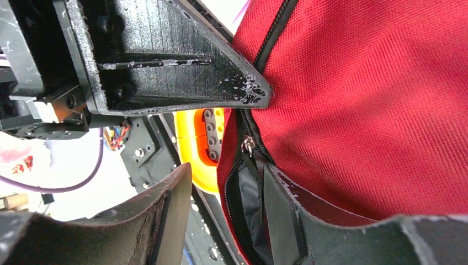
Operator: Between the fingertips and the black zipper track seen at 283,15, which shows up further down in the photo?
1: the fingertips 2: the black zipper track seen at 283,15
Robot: 1
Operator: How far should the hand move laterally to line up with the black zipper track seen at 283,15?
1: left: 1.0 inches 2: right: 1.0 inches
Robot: 2
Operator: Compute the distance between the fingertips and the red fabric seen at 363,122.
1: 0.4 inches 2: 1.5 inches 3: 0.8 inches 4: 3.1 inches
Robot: 4
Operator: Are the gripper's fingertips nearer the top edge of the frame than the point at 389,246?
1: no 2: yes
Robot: 2
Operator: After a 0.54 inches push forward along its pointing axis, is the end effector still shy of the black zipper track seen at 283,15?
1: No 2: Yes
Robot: 2
